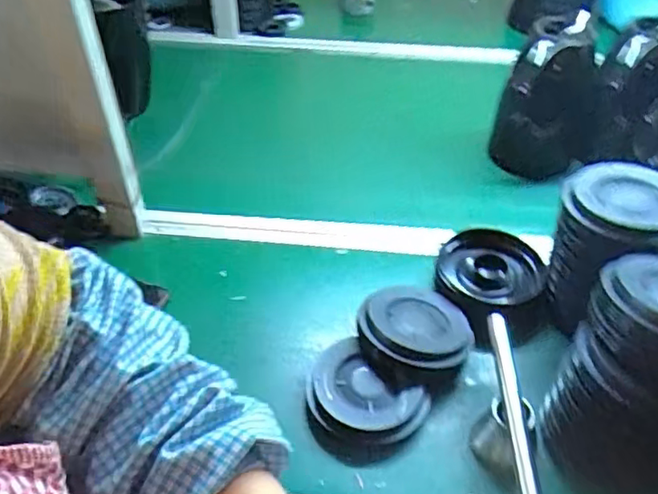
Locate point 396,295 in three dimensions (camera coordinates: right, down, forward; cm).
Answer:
(7.5, 5.4, 66.1)

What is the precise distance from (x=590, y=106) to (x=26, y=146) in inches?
30.25

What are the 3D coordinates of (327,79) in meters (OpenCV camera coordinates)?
(-0.002, -0.319, 1.132)

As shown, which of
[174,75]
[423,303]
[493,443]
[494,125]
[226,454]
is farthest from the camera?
[174,75]

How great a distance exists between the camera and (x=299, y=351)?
0.647 metres

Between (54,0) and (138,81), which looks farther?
(138,81)

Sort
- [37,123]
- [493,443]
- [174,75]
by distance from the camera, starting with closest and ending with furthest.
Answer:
[493,443] → [37,123] → [174,75]

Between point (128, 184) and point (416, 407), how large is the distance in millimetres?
427

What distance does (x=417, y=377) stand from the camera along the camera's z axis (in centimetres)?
59.1

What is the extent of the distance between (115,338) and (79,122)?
451 millimetres

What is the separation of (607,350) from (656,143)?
1.298 feet

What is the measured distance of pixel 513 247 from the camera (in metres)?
0.704

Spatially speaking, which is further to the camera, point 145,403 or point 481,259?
point 481,259

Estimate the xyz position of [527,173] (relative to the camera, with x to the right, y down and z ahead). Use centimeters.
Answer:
(29.9, -11.1, 89.5)

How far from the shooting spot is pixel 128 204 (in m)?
0.753

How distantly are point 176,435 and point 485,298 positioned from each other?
1.460 ft

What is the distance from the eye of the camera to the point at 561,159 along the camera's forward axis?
0.873 meters

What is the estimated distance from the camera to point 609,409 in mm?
528

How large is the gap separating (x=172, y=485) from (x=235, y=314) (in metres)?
0.378

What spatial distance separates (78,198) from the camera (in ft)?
2.571

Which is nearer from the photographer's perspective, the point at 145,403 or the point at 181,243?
the point at 145,403

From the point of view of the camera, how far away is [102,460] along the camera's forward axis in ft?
1.052

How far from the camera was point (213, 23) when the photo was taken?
1306 mm
